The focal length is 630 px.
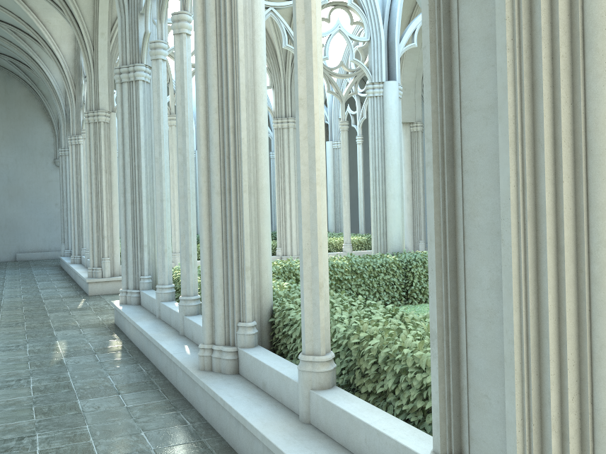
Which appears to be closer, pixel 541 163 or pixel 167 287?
pixel 541 163

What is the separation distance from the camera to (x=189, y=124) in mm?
7182

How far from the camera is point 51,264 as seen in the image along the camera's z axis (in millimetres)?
22555

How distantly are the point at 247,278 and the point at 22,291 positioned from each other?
1106 centimetres

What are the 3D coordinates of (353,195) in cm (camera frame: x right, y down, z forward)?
(235, -145, 2909)

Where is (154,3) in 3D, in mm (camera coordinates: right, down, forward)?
(-2092, -3149, 8724)

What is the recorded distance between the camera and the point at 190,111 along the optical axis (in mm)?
7193

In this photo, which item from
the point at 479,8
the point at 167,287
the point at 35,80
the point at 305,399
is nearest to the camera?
the point at 479,8

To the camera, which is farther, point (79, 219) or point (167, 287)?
point (79, 219)

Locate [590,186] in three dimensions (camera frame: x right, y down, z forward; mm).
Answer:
(911, -128, 2006)

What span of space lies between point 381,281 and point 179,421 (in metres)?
5.75

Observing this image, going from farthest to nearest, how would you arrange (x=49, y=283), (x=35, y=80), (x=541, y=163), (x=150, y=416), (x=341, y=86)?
(x=35, y=80)
(x=341, y=86)
(x=49, y=283)
(x=150, y=416)
(x=541, y=163)

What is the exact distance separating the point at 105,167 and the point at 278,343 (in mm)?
9400

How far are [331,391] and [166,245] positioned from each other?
188 inches

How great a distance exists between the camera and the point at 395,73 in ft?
38.2

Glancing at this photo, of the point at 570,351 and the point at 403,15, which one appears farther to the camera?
the point at 403,15

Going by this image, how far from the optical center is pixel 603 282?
6.55 ft

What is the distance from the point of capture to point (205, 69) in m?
5.54

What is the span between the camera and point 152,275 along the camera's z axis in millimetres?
9777

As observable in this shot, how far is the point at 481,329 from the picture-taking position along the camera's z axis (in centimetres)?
234

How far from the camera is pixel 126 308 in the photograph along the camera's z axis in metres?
9.35

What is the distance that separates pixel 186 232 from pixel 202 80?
219 centimetres

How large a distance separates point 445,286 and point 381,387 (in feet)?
5.90
